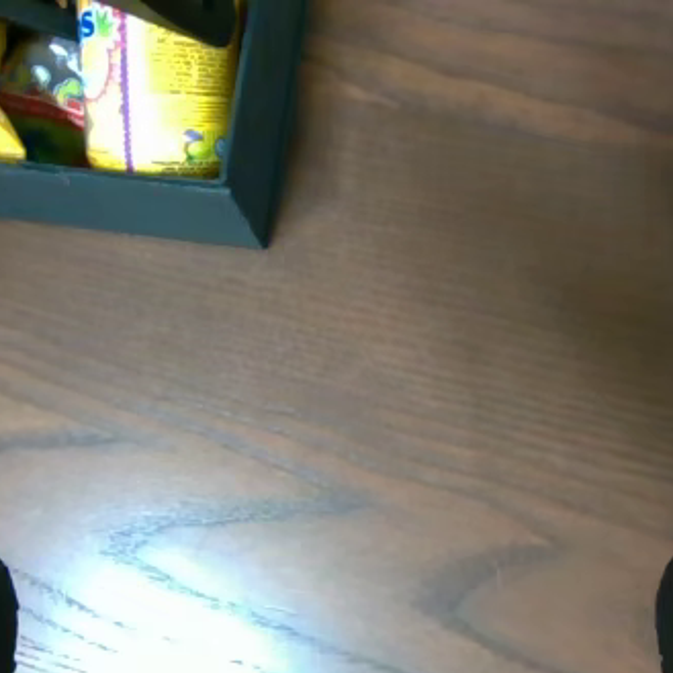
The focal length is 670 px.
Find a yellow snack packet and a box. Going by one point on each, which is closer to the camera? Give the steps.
Yellow snack packet: at (158, 78), depth ≈ 22.6 cm
Box: at (207, 211), depth ≈ 25.4 cm
Compare the depths: 22.6 < 25.4
Closer to the camera: yellow snack packet
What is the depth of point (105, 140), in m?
0.237
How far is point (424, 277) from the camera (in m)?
0.297
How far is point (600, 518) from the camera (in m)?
0.280
